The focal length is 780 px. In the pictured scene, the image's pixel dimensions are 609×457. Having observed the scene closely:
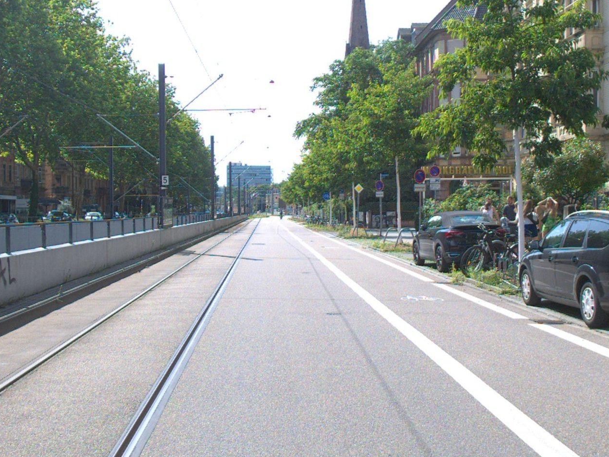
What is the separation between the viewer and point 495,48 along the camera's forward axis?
720 inches

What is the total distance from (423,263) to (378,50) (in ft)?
177

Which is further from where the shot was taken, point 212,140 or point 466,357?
point 212,140

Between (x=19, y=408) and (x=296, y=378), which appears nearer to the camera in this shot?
(x=19, y=408)

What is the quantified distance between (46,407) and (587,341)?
6.56 meters

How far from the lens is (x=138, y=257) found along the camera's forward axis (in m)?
23.5

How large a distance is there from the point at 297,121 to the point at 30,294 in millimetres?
61536

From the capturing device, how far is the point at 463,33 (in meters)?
16.2

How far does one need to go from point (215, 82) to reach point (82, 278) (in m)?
16.0

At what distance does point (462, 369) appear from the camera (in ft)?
25.7

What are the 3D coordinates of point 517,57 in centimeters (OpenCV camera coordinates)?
(449, -344, 1652)

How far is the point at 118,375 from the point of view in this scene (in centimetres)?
734

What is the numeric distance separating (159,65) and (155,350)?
23991 mm

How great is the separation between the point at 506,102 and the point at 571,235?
537 cm

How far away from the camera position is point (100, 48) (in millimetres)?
77881

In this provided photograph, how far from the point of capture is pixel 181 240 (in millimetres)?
36135

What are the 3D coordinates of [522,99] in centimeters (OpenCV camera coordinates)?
(467, -263, 1684)

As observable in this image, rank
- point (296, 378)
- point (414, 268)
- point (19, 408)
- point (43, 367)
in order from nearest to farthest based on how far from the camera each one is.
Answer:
point (19, 408) → point (296, 378) → point (43, 367) → point (414, 268)

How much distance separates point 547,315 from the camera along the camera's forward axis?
12268 millimetres

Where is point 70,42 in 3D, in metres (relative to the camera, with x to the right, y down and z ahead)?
(-16.83, -12.72, 55.25)

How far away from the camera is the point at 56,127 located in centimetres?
6458

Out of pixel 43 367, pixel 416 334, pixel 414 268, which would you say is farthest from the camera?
pixel 414 268
